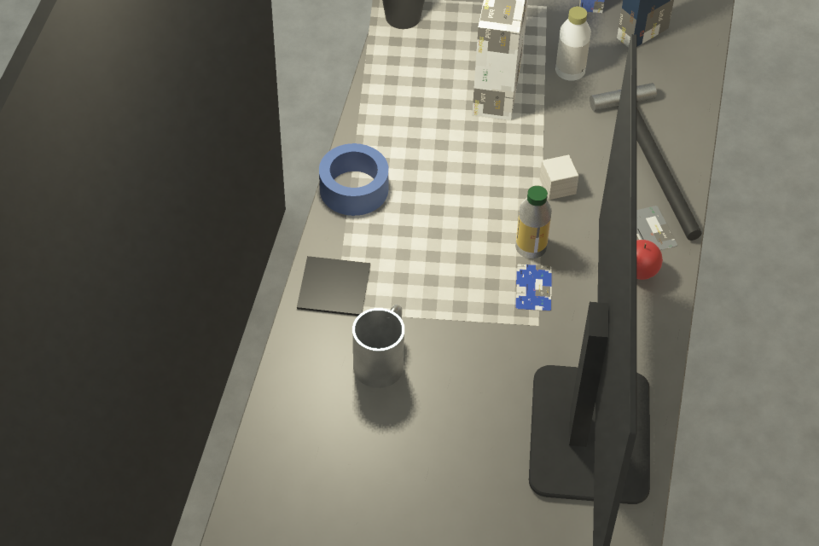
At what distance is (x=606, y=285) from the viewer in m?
2.205

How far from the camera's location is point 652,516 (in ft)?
7.385

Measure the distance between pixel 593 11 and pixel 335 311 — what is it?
79.4cm

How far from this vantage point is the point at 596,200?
2.599 metres

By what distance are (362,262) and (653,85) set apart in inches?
23.82

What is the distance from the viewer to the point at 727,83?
407.1 centimetres

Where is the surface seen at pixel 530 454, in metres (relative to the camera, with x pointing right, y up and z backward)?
(0.171, -0.257, -2.300)

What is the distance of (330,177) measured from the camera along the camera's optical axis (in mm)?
2557

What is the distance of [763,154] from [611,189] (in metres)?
1.786

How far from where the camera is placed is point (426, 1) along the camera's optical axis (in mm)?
2875

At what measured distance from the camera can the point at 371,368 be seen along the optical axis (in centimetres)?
233.6

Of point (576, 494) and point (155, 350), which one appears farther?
point (155, 350)

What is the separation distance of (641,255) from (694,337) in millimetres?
1175

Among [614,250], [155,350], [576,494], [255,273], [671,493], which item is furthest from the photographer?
[255,273]

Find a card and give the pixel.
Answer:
(653,228)

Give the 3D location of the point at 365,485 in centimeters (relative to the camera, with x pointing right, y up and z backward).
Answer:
(-6.2, -29.9, -227.3)

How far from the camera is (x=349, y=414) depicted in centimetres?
234.5

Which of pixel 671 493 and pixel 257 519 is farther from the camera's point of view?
pixel 671 493

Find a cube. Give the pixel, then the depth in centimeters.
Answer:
(559, 177), 256.7 centimeters
